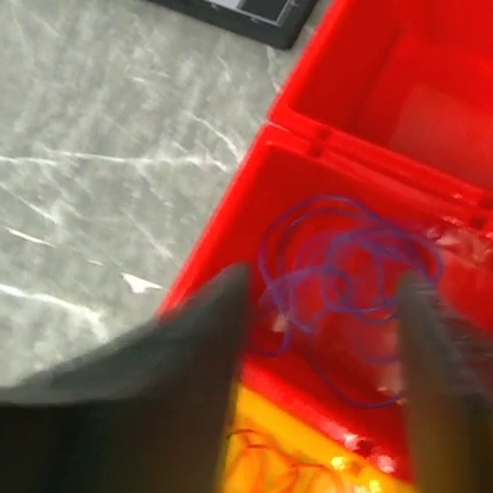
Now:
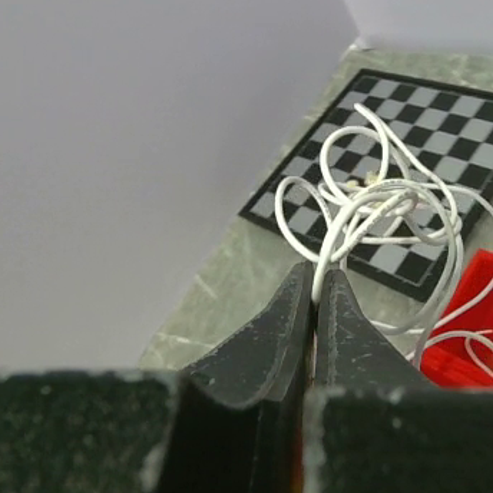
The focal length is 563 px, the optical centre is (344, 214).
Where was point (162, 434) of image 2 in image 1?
on the gripper
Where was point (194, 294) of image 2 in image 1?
out of view
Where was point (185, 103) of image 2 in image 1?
out of view
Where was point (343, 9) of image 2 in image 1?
out of view
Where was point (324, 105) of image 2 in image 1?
out of view
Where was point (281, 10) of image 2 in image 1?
out of view
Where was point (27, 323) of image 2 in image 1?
out of view
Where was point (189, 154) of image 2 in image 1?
out of view
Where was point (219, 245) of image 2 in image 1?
out of view
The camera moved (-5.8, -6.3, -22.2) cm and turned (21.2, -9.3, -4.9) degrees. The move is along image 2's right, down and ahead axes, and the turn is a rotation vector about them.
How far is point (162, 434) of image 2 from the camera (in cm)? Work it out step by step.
Same point in image 1: it moves with the camera, so can't triangulate
Depth by eye ≈ 3.4 cm
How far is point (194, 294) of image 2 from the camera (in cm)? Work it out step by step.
Same point in image 1: out of view, so can't triangulate
Depth by eye ≈ 76.5 cm
